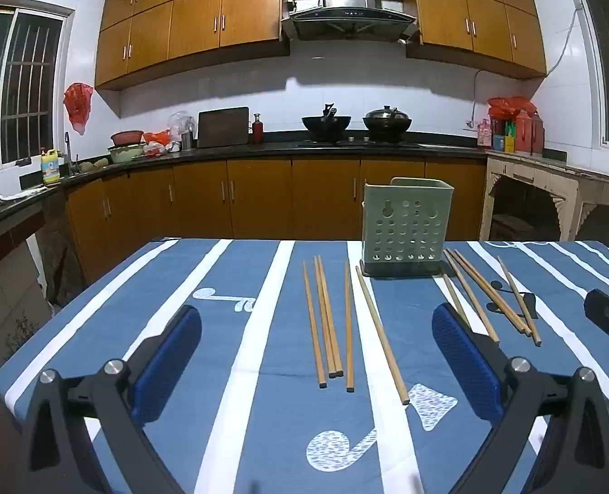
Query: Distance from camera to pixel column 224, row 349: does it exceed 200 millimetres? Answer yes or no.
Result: yes
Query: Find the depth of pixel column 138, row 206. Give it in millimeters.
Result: ~1697 millimetres
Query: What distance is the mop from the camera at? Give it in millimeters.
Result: I don't see any mop in this image.
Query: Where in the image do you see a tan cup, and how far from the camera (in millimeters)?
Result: No tan cup in view, so I can't say.
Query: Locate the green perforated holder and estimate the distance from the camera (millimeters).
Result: column 406, row 227, 390 millimetres
